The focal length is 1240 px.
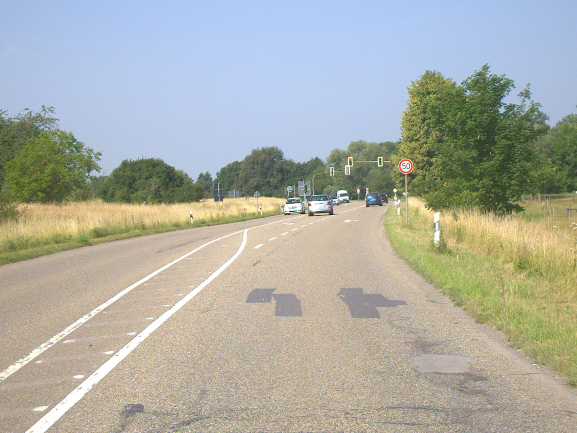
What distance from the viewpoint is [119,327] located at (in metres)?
14.3

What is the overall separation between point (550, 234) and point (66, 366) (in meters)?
17.9

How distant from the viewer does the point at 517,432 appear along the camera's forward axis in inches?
324

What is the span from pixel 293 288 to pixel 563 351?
8.69m

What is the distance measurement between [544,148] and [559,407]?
39930 mm

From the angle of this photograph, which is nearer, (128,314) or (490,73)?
(128,314)

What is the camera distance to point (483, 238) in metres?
34.1

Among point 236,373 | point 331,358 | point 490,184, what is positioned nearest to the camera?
point 236,373

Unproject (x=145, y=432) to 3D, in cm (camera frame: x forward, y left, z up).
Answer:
(802, 93, -139)

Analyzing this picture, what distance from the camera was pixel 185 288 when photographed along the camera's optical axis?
786 inches

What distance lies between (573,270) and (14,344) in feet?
39.1

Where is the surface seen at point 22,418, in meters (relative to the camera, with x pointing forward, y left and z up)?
(8.45, 1.82, -1.37)

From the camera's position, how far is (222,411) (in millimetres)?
8830

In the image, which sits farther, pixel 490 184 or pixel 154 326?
pixel 490 184

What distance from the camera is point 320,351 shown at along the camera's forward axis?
12113 millimetres

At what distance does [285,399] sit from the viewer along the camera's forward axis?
929 centimetres

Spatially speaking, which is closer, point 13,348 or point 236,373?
point 236,373

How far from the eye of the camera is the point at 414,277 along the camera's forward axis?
22.7 meters

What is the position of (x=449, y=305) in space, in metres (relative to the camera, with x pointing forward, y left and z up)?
(17.27, -2.24, -1.23)

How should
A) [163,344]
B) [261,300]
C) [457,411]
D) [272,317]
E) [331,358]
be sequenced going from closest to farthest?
1. [457,411]
2. [331,358]
3. [163,344]
4. [272,317]
5. [261,300]

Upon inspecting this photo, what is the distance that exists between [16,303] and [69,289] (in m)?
2.65

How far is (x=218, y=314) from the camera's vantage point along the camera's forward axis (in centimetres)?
1568

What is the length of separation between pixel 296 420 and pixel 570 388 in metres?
2.73
